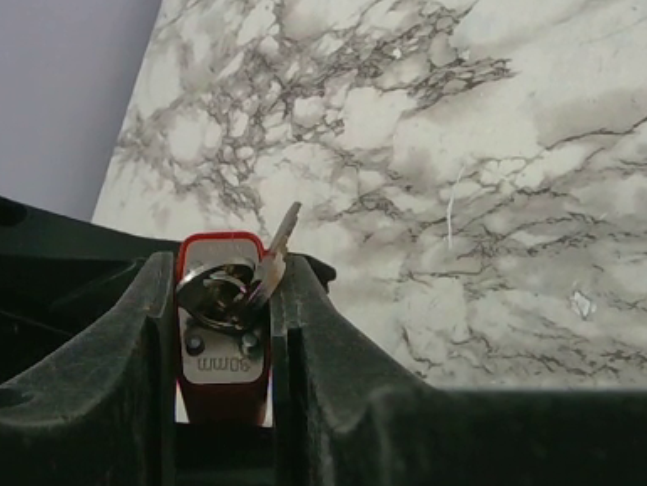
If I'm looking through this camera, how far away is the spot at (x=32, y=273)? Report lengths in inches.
Estimated at 6.2 inches.
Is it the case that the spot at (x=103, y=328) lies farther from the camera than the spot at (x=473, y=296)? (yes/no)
No.
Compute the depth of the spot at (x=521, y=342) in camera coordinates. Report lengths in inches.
11.0 inches from the camera.
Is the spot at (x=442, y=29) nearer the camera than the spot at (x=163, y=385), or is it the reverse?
Closer: the spot at (x=163, y=385)
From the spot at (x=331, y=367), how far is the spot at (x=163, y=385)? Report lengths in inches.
About 0.8 inches, straight-line.
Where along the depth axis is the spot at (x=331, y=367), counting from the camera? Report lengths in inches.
Somewhere near 3.4 inches.
